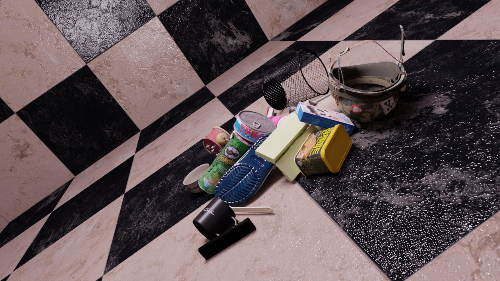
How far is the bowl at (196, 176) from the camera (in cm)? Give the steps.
Opposite edges: (203, 164), (195, 193)
Actual size parallel to the image plane ≈ 10.7 cm
Size in pixels = √((203 - 195)² + (193 - 164)²) = 30 px
Focal length ≈ 360 px
Depth = focal length · actual size / size in pixels = 360 · 10.7 / 30 = 128.4 cm
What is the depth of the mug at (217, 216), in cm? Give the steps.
Opposite edges: (229, 205), (202, 234)
Actual size parallel to the image plane ≈ 10.5 cm
Size in pixels = √((229 - 202)² + (234 - 205)²) = 40 px
Depth = focal length · actual size / size in pixels = 360 · 10.5 / 40 = 94.5 cm
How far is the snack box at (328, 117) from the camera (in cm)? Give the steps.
Opposite edges: (295, 110), (354, 126)
Actual size parallel to the image plane ≈ 17.3 cm
Size in pixels = √((354 - 295)² + (126 - 110)²) = 61 px
Depth = focal length · actual size / size in pixels = 360 · 17.3 / 61 = 102.1 cm
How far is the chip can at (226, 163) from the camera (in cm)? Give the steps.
Opposite edges: (242, 138), (202, 189)
Actual size parallel to the image plane ≈ 20.8 cm
Size in pixels = √((242 - 202)² + (189 - 138)²) = 65 px
Depth = focal length · actual size / size in pixels = 360 · 20.8 / 65 = 115.2 cm
